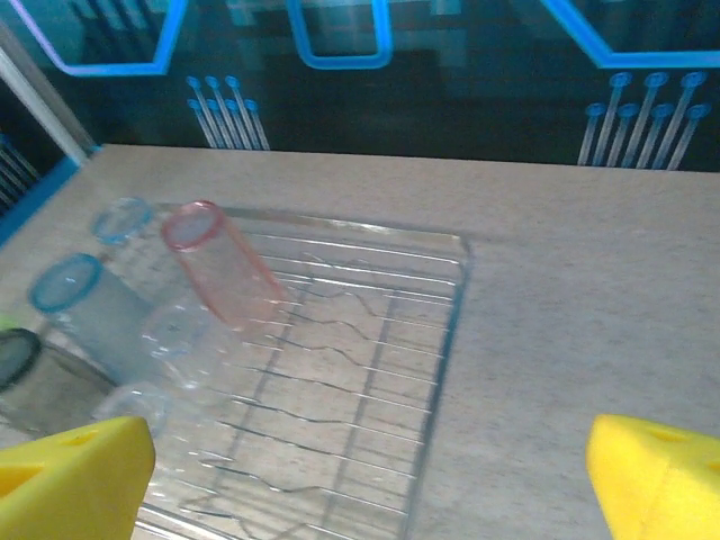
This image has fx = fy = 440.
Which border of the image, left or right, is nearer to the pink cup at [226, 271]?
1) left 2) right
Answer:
1
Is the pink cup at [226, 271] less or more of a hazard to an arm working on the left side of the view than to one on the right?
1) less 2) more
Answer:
2
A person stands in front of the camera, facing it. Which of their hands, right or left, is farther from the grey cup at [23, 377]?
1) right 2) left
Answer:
2
